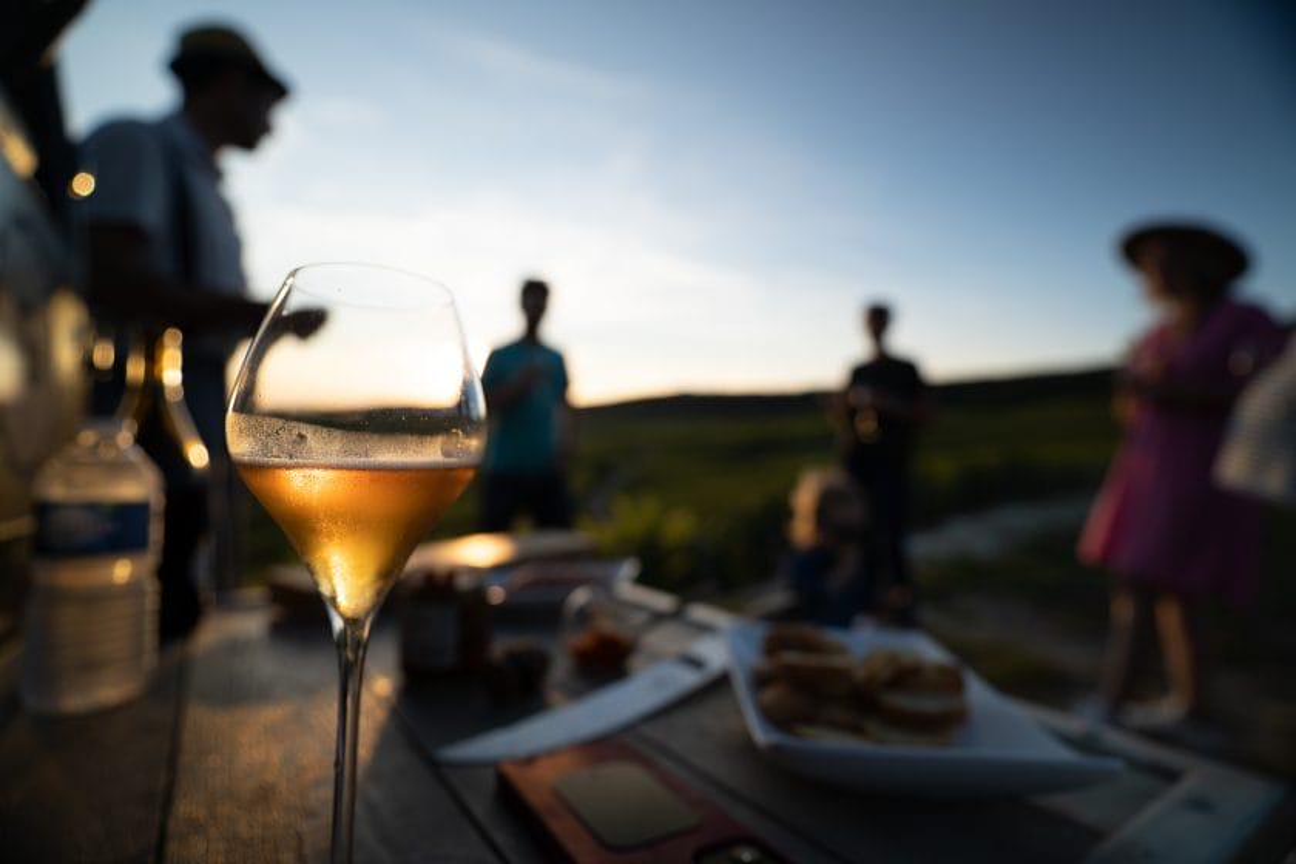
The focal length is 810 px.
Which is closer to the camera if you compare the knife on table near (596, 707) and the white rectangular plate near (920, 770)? the white rectangular plate
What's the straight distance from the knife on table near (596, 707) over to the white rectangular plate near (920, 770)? approximately 25.4 centimeters
